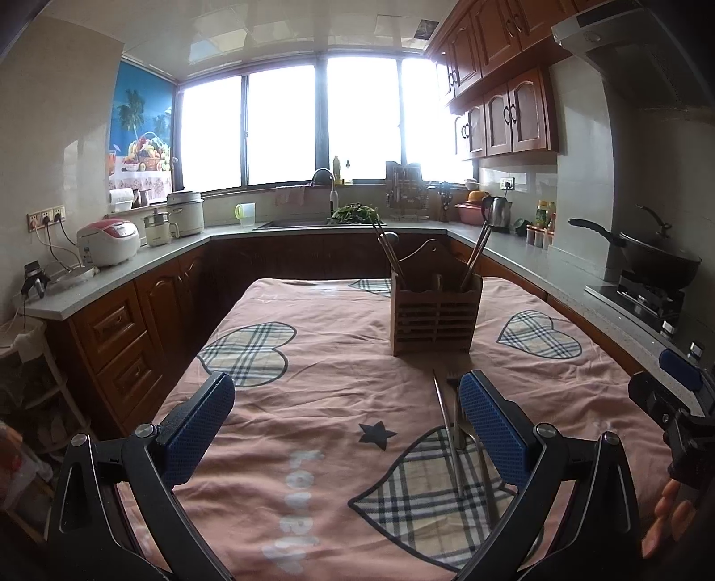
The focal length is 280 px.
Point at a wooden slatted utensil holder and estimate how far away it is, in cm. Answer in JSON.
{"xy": [430, 315], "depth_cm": 42.3}
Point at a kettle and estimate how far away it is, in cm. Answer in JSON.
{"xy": [497, 216], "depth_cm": 145.6}
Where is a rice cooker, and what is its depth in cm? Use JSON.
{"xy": [110, 233], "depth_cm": 86.6}
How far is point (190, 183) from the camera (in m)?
2.091
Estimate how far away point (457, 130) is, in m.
1.681
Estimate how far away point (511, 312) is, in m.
0.569
